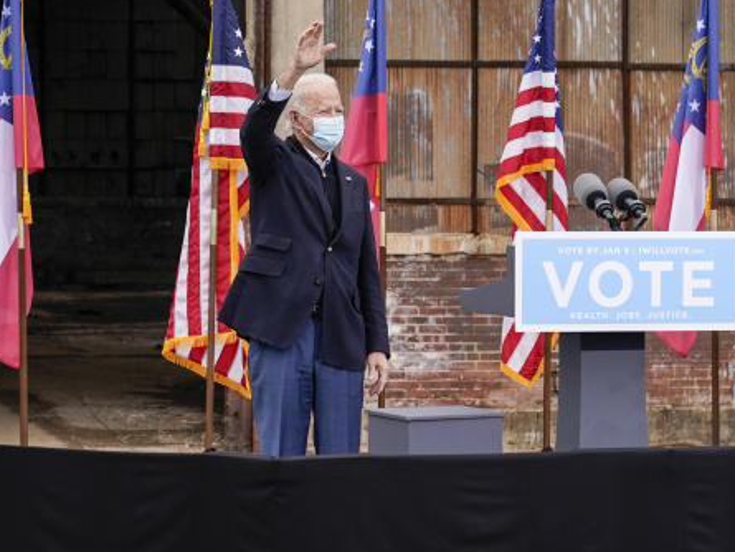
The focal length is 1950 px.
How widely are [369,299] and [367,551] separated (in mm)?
2360

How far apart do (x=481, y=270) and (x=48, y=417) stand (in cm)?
450

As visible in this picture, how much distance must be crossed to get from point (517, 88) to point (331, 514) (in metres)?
10.1

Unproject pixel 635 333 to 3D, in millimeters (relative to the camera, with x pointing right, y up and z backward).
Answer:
(985, -210, -7187)

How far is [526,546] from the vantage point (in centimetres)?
585

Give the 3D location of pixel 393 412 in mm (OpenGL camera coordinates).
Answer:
(94, -486, -6966)

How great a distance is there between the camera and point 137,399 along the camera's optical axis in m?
18.8

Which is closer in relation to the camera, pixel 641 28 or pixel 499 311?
pixel 499 311

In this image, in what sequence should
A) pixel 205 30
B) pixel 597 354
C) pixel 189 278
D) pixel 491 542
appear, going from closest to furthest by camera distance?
pixel 491 542 < pixel 597 354 < pixel 189 278 < pixel 205 30

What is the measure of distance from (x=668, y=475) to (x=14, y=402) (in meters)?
13.2

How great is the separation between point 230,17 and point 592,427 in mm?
6268

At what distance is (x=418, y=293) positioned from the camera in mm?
15207

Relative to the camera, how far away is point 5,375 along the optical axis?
67.7ft

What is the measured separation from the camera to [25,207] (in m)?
11.6

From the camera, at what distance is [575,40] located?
1546cm

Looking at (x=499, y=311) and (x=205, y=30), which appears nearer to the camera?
(x=499, y=311)

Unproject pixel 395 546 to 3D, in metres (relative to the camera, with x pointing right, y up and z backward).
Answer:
(0.08, -0.79, -5.75)

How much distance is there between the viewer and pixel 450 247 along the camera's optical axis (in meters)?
15.2

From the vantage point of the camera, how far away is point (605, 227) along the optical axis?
15.9 m

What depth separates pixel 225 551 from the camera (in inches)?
224

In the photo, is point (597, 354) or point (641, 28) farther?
point (641, 28)

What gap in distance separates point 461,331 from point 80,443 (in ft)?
10.5

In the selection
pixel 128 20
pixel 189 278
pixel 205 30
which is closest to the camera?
pixel 189 278
